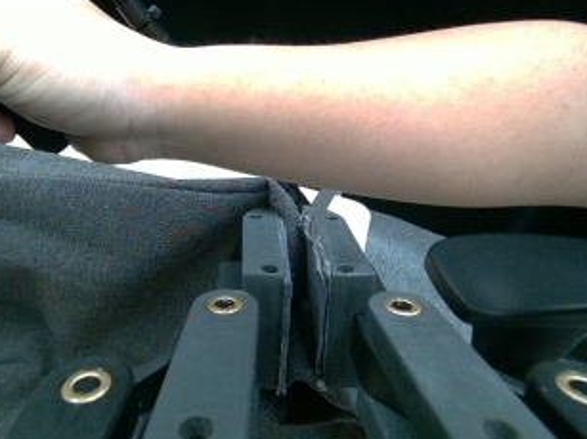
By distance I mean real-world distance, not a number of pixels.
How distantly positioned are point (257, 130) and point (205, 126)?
0.92 inches

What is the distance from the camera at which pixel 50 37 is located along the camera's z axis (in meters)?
0.149

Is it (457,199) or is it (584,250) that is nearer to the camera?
(457,199)

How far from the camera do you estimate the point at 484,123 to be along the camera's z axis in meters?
0.190

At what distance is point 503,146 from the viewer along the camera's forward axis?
19.5 centimetres

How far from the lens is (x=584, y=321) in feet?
1.172

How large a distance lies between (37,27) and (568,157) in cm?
23.3

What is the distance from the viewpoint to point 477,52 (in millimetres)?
189

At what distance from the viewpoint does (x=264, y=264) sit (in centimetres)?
8.6

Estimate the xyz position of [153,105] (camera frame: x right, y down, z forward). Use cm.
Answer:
(-6.1, -5.0, 17.6)

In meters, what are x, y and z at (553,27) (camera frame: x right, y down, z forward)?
(0.117, -0.087, 0.199)

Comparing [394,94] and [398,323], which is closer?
[398,323]

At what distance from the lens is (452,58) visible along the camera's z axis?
0.616 feet

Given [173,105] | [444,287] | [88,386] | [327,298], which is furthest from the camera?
[444,287]

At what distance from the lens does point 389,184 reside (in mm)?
210

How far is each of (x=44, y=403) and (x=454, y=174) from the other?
0.192 m

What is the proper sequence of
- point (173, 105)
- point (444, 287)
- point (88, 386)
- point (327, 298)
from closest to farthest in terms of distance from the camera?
1. point (88, 386)
2. point (327, 298)
3. point (173, 105)
4. point (444, 287)

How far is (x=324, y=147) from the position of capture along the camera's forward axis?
0.192m

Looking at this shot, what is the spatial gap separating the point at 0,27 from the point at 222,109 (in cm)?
8.7

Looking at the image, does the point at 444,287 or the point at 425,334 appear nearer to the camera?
the point at 425,334

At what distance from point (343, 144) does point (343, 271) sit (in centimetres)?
11.3

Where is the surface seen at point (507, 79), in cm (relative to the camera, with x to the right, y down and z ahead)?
(9.2, -6.1, 18.7)

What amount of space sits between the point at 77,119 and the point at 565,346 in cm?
44.8
